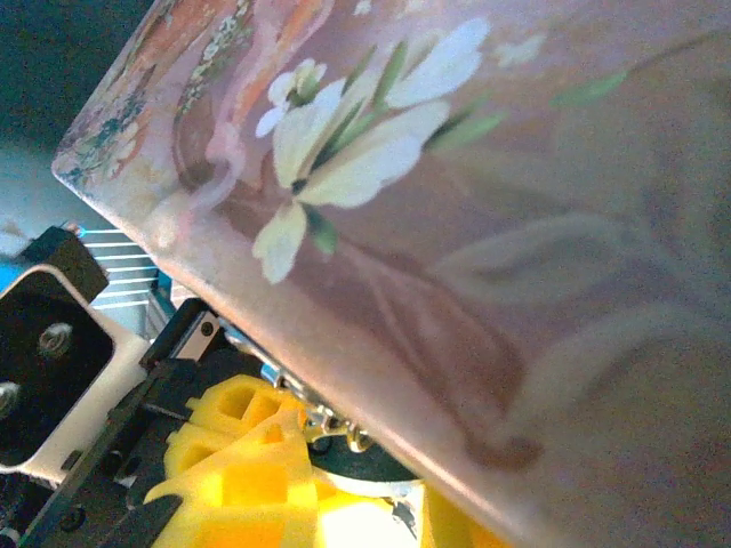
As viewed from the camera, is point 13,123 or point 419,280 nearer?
point 419,280

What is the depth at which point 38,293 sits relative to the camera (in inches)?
4.49

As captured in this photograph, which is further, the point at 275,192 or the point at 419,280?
the point at 275,192

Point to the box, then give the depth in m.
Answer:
(457, 171), 0.059 m

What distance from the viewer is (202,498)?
63mm

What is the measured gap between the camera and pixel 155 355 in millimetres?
167

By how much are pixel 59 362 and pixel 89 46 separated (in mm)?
468

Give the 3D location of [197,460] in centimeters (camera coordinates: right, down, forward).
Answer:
(-4.9, 5.3, 12.9)

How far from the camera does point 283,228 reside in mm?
73

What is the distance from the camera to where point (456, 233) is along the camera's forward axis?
56 millimetres

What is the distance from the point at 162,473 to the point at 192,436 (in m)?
0.013

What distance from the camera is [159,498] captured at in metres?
0.063

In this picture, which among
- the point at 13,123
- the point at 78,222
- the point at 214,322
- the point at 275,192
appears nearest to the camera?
the point at 275,192

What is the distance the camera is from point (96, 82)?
0.475m

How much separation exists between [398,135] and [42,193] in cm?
56.7

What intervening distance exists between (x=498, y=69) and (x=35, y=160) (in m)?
0.567

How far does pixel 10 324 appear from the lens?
10.9cm

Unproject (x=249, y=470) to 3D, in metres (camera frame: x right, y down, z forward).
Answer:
(-0.018, 0.030, 0.070)
